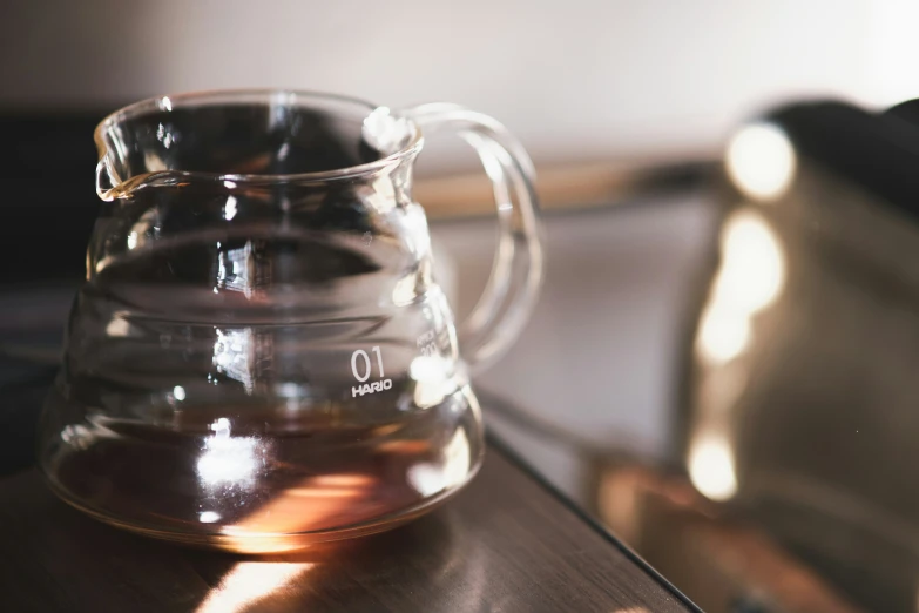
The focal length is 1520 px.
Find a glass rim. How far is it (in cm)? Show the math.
Location: (255, 98)
Opposite edges: (100, 121), (421, 142)
Size in the image = sqrt((421 - 100)^2 + (142 - 121)^2) = 322 px
Physical size: about 8.1 cm
Depth = focal length * physical size / size in the image = 1520 * 8.1 / 322 = 38.2 cm
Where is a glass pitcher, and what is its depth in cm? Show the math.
Location: (276, 323)
Opposite edges: (117, 524), (448, 105)
Size in the image = sqrt((448 - 117)^2 + (524 - 105)^2) = 534 px
Physical size: about 12.5 cm
Depth = focal length * physical size / size in the image = 1520 * 12.5 / 534 = 35.6 cm
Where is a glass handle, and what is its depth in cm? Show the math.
Location: (511, 223)
Opposite edges: (480, 113), (511, 343)
Size in the image = sqrt((511 - 480)^2 + (343 - 113)^2) = 232 px
Physical size: about 6.6 cm
Depth = focal length * physical size / size in the image = 1520 * 6.6 / 232 = 43.2 cm
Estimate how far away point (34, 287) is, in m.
0.594
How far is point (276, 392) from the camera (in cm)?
35.0
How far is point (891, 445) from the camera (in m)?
0.586
